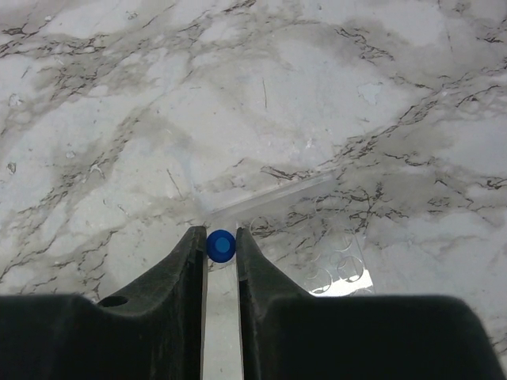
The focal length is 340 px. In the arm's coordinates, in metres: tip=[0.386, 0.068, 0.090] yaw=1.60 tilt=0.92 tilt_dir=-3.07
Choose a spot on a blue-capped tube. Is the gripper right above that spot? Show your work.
Blue-capped tube: pixel (220, 245)
Going straight down, the gripper lands at: (221, 235)
Offset right in the picture ~ 0.000 m
Offset up in the picture ~ -0.004 m
Picture right, in the arm's axes = (cos(yaw), sin(yaw)) = (cos(1.60), sin(1.60)) = (-0.029, 1.000)
Picture up, in the arm's axes = (-sin(yaw), cos(yaw)) = (-1.000, -0.029)
Move = offset right * picture right + offset up * picture up = 0.000 * (-0.029, 1.000) + (-0.004) * (-1.000, -0.029) = (0.004, 0.000) m
Goal = tip + move = (0.386, 0.068) + (0.004, 0.000) = (0.390, 0.068) m
Distance to move = sqrt(0.004**2 + 0.000**2) = 0.004 m
Lined up (within 0.02 m)? 0.004 < 0.02, so yes
